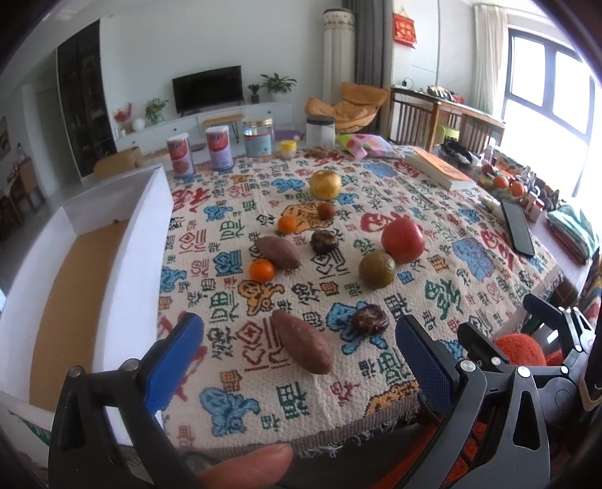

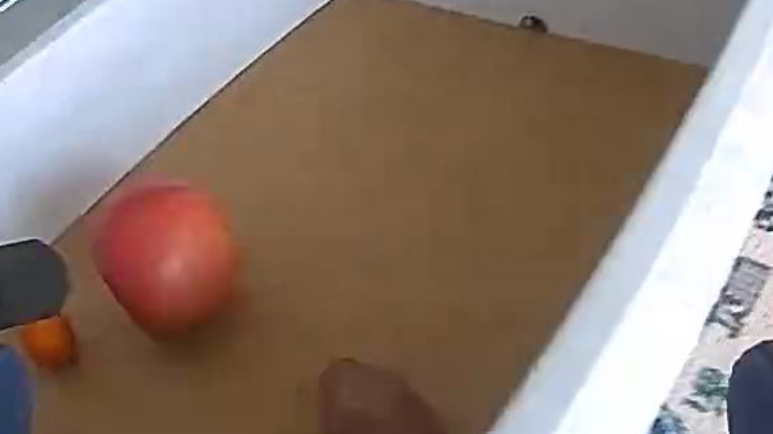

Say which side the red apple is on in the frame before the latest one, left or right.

right

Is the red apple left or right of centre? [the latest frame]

left

